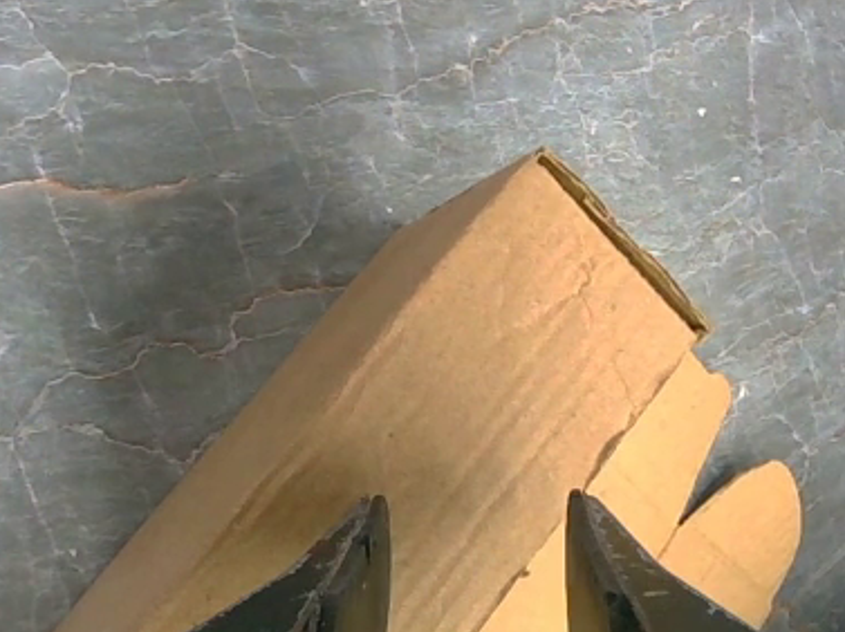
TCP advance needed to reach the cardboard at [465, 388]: 25 mm
